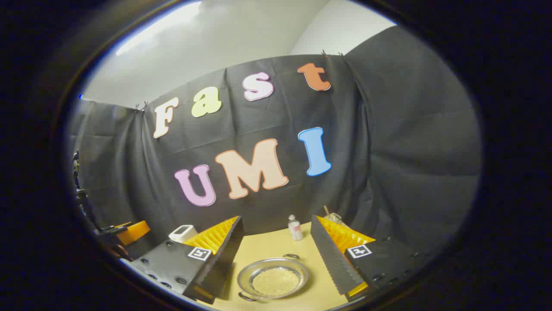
the small bottle at column 295, row 228 z-depth:
624 mm
lens-to-point at column 313, row 200 distance:
802 mm
the small bottle at column 295, row 228 to the point at column 299, row 77 straight line:
991 mm
